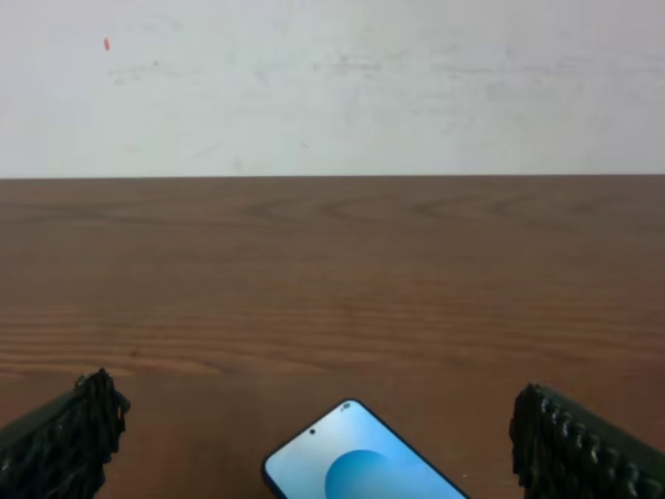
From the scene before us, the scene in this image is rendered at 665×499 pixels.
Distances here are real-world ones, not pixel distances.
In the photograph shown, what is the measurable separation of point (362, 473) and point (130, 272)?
28.3 centimetres

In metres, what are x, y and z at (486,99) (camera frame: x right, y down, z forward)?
(0.198, -0.194, 0.585)

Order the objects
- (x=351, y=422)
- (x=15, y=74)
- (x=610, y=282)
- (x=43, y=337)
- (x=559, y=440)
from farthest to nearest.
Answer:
(x=15, y=74), (x=610, y=282), (x=43, y=337), (x=351, y=422), (x=559, y=440)

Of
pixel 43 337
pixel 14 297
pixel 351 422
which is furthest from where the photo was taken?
pixel 14 297

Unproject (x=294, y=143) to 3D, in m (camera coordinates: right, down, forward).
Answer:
(-0.051, -0.140, 0.594)

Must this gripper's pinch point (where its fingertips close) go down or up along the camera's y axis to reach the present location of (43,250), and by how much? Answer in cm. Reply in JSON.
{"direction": "up", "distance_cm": 3.3}

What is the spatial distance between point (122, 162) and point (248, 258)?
0.273 metres

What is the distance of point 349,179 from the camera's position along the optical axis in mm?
611

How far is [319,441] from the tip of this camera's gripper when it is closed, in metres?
0.184

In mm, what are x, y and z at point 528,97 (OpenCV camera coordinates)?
(253, -197, 590)

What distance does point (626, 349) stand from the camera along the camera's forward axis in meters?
0.350

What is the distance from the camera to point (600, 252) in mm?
470

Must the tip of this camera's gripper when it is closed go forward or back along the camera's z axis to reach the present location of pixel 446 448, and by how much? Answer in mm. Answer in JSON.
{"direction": "forward", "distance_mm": 177}

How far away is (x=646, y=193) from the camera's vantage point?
60.5cm

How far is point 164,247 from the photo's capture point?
0.452 meters

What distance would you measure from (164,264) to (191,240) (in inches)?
1.88

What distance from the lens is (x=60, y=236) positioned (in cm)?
46.4

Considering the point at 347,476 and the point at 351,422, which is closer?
the point at 347,476

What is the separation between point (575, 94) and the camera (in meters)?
0.594

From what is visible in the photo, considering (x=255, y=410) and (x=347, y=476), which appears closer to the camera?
(x=347, y=476)

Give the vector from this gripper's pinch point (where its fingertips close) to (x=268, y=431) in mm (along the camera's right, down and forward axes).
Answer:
(-36, 79, 181)

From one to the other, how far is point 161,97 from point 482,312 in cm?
44.7

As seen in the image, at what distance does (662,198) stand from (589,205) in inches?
4.31

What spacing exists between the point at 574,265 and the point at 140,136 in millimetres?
525

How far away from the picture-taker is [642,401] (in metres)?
0.308

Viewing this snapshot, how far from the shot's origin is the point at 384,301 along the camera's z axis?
39.0cm

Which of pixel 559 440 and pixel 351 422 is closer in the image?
pixel 559 440
